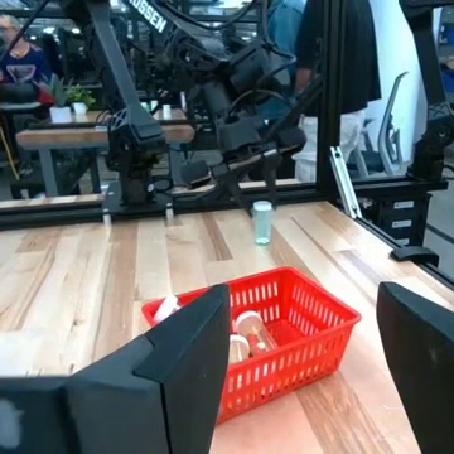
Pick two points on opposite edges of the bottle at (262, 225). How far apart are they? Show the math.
Physical size ≈ 6.4 cm
Opposite edges: (262, 201), (262, 244)
Size in pixels = 244 - 201 = 43 px
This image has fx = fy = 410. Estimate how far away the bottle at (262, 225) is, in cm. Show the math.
Distance from the camera = focal length * physical size / size in pixels = 410 * 6.4 / 43 = 61.0 cm
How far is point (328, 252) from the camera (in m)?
0.584
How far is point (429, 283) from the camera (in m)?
0.494
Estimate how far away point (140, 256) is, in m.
0.575
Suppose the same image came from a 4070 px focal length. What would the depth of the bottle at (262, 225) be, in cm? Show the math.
Distance from the camera = focal length * physical size / size in pixels = 4070 * 6.4 / 43 = 605.8 cm
